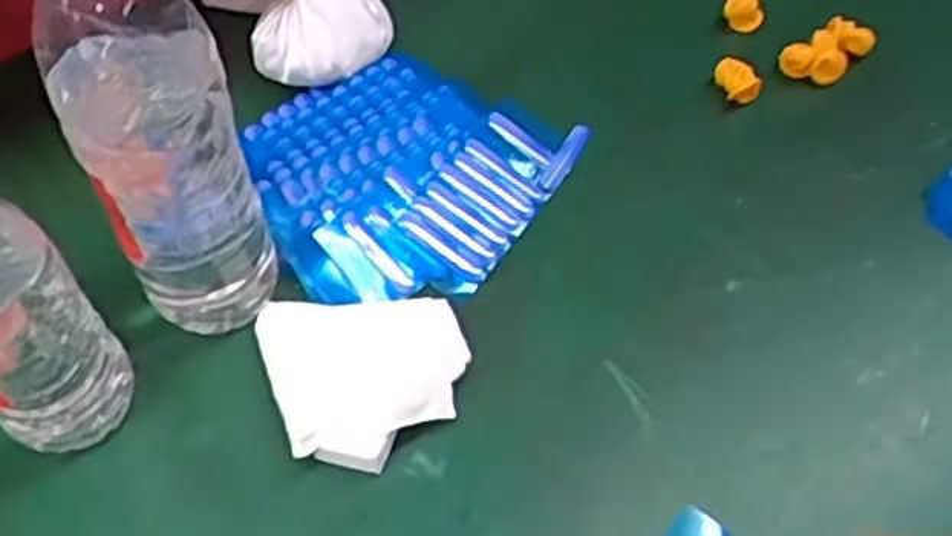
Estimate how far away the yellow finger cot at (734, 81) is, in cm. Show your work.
Endpoints: (712, 80), (762, 80)
Actual span ~ 2.9 cm
Apparent span = 762 - 712 = 50 px
Focal length ~ 960 px
Distance = focal length * actual span / apparent span = 960 * 2.9 / 50 = 55.7 cm
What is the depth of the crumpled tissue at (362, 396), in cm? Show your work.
Endpoints: (260, 355), (471, 355)
Actual span ~ 9.7 cm
Apparent span = 471 - 260 = 211 px
Distance = focal length * actual span / apparent span = 960 * 9.7 / 211 = 44.1 cm
